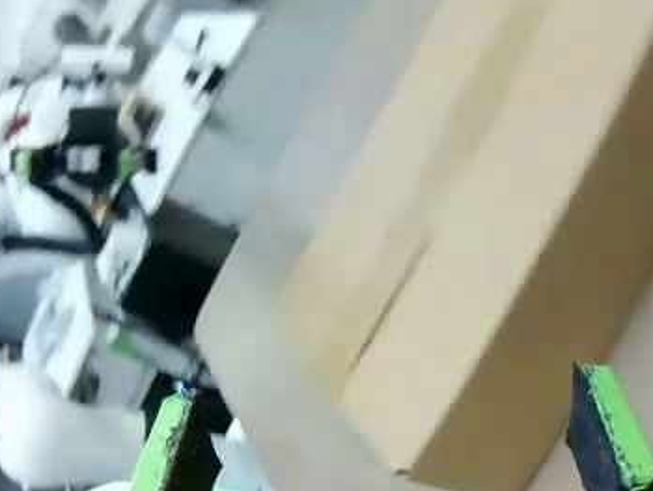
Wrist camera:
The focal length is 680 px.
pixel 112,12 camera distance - 473.1 centimeters.
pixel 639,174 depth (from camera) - 36.7 centimeters.
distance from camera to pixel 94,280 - 181.2 centimeters.
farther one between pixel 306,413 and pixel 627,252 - Pixel 306,413.
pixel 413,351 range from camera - 40.8 centimeters.
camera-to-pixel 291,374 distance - 71.1 centimeters.
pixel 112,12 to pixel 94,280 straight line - 358.5 centimeters.
